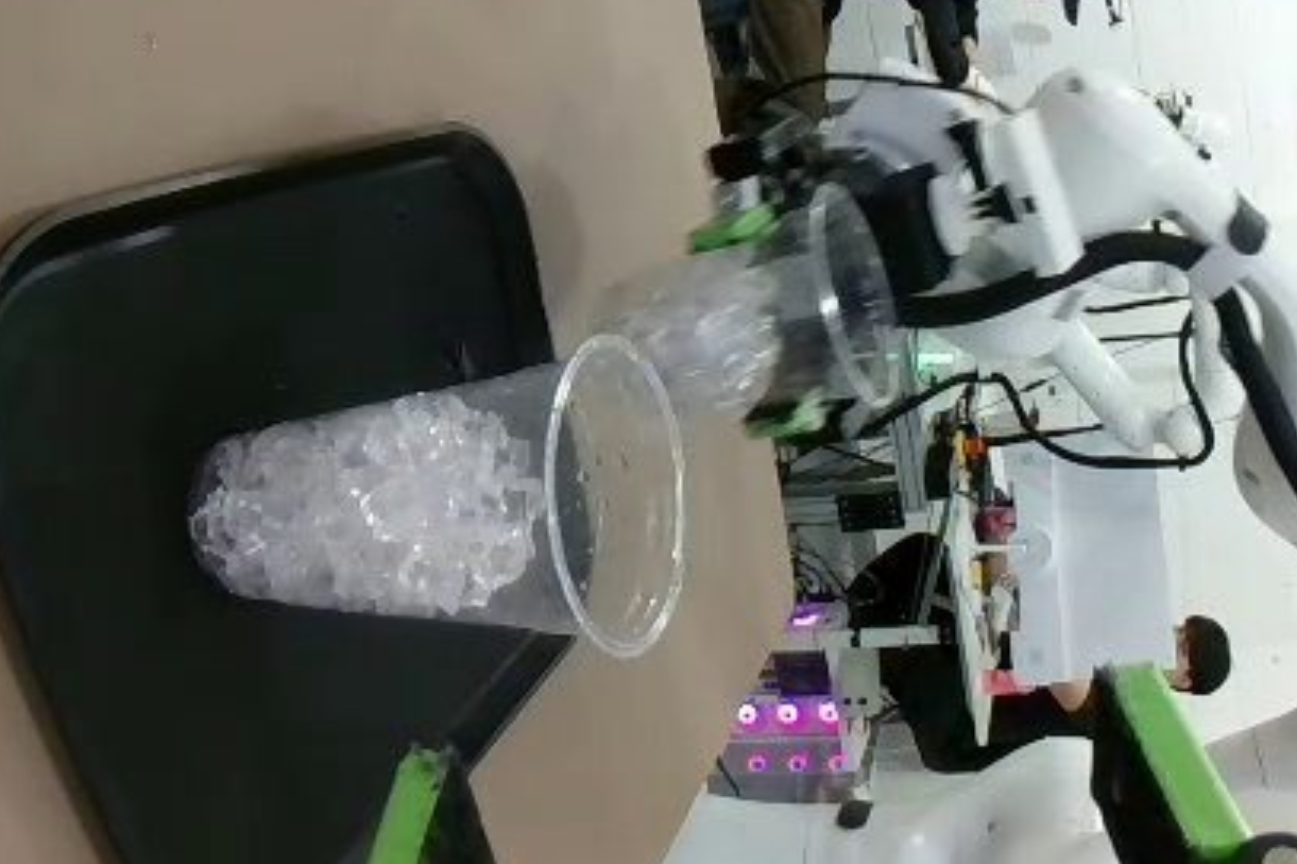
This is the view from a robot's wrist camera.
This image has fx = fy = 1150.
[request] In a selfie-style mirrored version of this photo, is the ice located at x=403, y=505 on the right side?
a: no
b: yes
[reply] b
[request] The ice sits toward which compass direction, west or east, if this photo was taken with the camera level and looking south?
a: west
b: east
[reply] b
